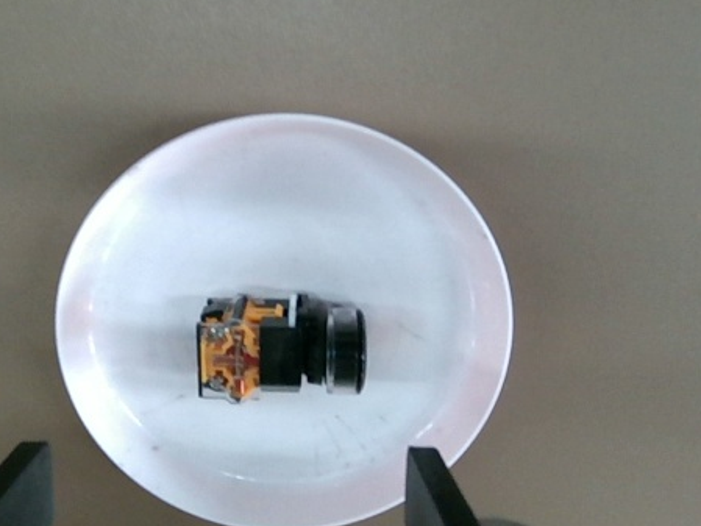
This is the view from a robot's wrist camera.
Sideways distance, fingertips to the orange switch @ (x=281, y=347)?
Right by 0.6 inches.
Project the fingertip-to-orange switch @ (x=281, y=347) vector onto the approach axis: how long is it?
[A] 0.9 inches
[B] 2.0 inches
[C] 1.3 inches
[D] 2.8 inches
[D] 2.8 inches
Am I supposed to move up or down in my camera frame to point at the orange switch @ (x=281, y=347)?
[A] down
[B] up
[B] up
